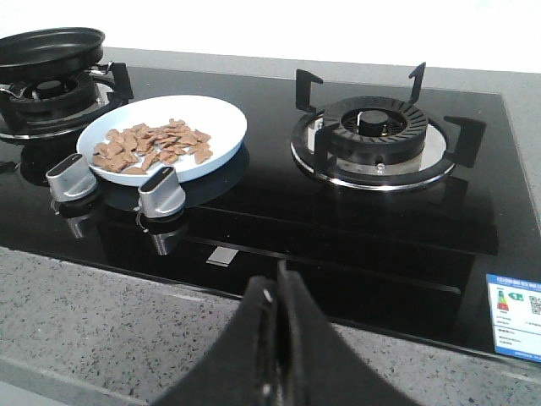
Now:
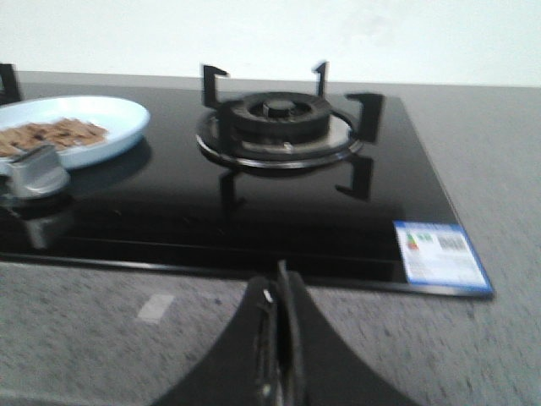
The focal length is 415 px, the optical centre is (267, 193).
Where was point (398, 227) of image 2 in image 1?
[491, 283]
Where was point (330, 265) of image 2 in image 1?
[421, 318]
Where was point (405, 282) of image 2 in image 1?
[492, 348]
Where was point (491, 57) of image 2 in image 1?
out of view
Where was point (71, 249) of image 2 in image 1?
[193, 275]
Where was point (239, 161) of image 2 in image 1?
[333, 181]
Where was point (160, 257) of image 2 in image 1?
hidden
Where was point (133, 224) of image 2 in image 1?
[241, 251]
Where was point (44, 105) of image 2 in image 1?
[153, 104]
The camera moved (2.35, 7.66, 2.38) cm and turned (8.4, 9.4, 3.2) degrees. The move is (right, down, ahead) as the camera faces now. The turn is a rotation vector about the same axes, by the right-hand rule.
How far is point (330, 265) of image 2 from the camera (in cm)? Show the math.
In image 1: (421, 318)
Lens distortion: small
Without the rotation = (421, 318) rotated by (-8.4, -9.4, -3.2) degrees = (362, 373)
Shift in y = 373 - 265 = 108 px
Pixels from centre = 373 - 193 = 180 px
Depth = (focal length * move down - pixels from centre * move ahead) / shift = (415 * 7.66 - 180 * 2.38) / 108 = (3178.9 - 428.4) / 108 = 2750.5 / 108 = 25.5 cm
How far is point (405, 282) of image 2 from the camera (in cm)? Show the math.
In image 1: (492, 348)
Lens distortion: small
Without the rotation = (492, 348) rotated by (-8.4, -9.4, -3.2) degrees = (431, 396)
Shift in y = 396 - 282 = 114 px
Pixels from centre = 396 - 193 = 203 px
Depth = (focal length * move down - pixels from centre * move ahead) / shift = (415 * 7.66 - 203 * 2.38) / 114 = (3178.9 - 483.14) / 114 = 2695.76 / 114 = 23.6 cm
